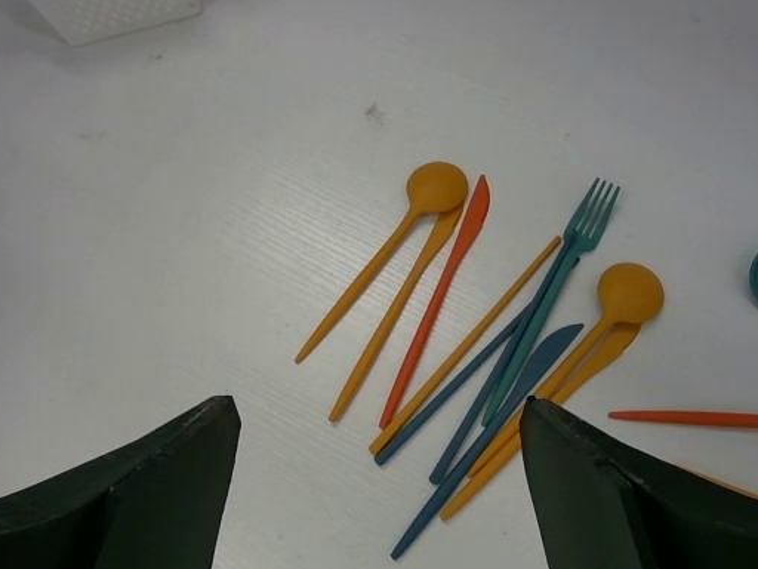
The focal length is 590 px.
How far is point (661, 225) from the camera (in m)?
0.381
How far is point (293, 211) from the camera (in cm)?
42.3
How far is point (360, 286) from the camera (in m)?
0.397
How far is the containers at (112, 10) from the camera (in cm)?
44.5
